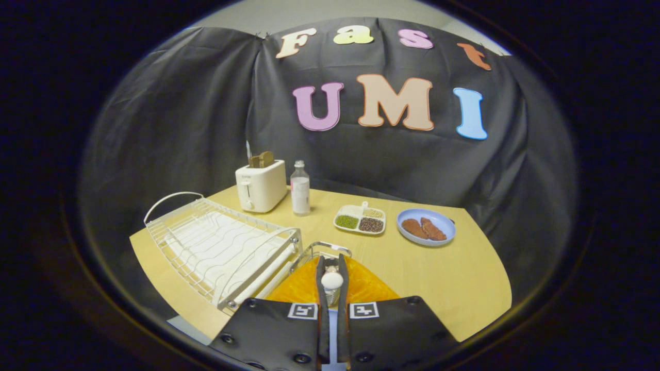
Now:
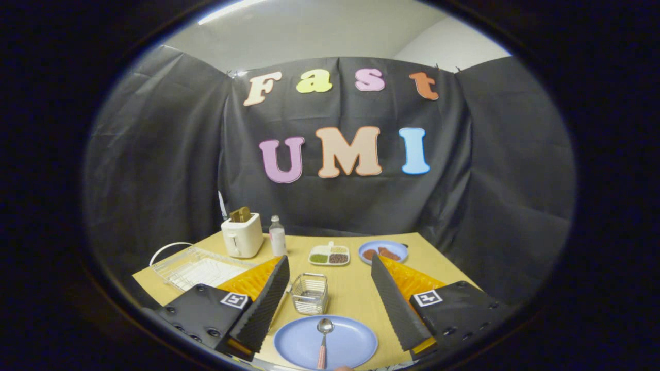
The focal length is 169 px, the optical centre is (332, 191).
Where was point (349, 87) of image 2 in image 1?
[393, 42]
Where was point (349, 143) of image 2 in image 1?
[397, 92]
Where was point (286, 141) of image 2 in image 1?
[323, 87]
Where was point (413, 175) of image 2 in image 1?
[469, 140]
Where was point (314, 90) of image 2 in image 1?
[354, 41]
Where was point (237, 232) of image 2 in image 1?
[252, 179]
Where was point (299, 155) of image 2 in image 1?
[337, 101]
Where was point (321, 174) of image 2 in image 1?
[362, 122]
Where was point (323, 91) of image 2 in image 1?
[363, 42]
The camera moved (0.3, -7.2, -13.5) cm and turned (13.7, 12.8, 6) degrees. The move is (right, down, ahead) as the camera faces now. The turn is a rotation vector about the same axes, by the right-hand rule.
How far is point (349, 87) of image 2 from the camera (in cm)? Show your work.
Same point in image 1: (393, 42)
Lens distortion: too large to triangulate
Depth by eye ≈ 89.1 cm
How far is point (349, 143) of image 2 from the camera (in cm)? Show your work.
Same point in image 1: (397, 92)
Lens distortion: too large to triangulate
Depth by eye ≈ 91.1 cm
